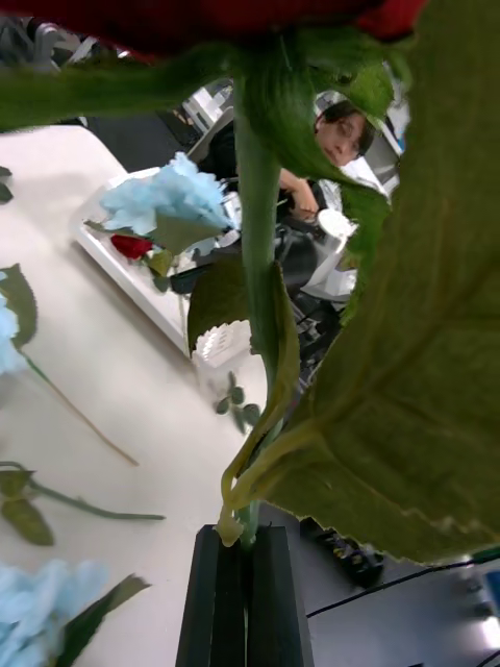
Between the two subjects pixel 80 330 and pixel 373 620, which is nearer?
pixel 80 330

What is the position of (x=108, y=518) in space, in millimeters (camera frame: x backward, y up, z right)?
(-440, -201, -150)

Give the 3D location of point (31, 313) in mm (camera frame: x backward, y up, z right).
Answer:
(-508, 26, -270)

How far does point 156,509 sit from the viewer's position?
49.9 centimetres

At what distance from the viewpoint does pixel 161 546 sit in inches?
18.67

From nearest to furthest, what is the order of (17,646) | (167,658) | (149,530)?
(17,646), (167,658), (149,530)

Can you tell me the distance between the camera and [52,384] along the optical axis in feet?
1.566

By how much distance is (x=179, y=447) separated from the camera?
0.597 meters

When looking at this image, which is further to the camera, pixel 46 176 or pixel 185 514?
pixel 46 176

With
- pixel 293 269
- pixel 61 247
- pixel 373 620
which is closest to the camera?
pixel 293 269

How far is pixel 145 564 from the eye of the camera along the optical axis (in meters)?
0.444

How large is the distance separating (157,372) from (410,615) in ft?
9.335

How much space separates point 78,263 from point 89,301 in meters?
0.076

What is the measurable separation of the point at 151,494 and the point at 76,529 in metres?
0.114

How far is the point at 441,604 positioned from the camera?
3.088 metres

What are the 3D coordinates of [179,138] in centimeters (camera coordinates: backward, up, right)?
(-435.5, 209.8, -72.8)

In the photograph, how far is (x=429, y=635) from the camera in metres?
2.622

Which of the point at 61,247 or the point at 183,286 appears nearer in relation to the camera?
the point at 183,286

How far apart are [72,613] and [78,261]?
496 millimetres

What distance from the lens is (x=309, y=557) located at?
2.049 m

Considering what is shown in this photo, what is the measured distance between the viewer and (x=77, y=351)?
0.538m

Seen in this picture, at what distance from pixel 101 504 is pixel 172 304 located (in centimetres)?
43.2

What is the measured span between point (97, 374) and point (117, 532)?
0.660 ft
